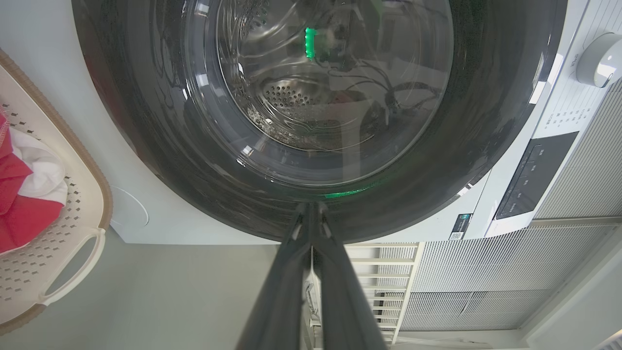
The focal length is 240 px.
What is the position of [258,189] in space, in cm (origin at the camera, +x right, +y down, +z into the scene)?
(-7.4, 3.3, 35.5)

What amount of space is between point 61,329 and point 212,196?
38.5 cm

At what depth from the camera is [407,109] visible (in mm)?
320

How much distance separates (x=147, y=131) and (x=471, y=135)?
401 millimetres

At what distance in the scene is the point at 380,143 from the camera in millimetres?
345

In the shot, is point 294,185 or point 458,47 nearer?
point 458,47

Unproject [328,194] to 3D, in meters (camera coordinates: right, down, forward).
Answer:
(0.029, 0.039, 0.353)

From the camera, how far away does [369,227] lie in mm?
351

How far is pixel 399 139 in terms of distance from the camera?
0.329 meters

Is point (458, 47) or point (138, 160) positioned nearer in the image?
point (458, 47)

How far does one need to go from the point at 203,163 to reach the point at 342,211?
0.211 metres

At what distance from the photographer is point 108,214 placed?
347mm

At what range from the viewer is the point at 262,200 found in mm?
358

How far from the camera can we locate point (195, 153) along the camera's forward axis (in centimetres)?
32.6

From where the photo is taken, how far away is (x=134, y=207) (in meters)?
0.432

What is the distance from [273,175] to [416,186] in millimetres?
203
